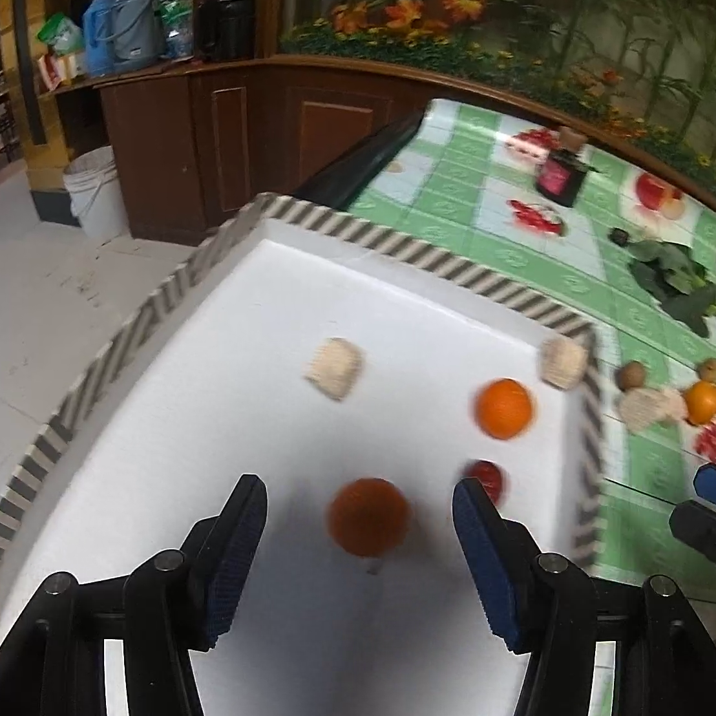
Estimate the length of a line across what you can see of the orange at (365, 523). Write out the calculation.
Real size ≈ 3.2 cm
Edge pixels: (347, 553), (391, 483)
Size in pixels = √((391 − 347)² + (553 − 483)²) = 83 px
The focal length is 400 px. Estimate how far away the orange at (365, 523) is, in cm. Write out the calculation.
Depth = focal length × real size ÷ size in pixels = 400 × 3.2 ÷ 83 = 15.4 cm
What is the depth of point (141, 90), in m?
0.869
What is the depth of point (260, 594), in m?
0.138
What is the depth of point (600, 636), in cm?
6.0
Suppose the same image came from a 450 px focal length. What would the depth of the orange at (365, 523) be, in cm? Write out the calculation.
Depth = focal length × real size ÷ size in pixels = 450 × 3.2 ÷ 83 = 17.3 cm
